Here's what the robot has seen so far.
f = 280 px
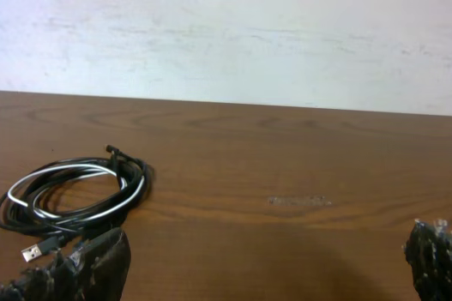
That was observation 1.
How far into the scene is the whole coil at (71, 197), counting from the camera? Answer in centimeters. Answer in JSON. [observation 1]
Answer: {"estimate_cm": 34.4}
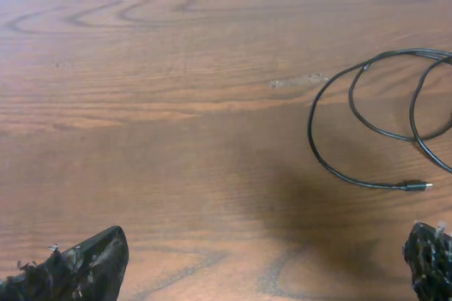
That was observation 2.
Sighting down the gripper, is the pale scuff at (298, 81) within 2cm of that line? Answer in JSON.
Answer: {"estimate": false}
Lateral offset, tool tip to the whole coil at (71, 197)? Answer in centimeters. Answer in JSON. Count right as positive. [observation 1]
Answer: {"right_cm": -23.8}
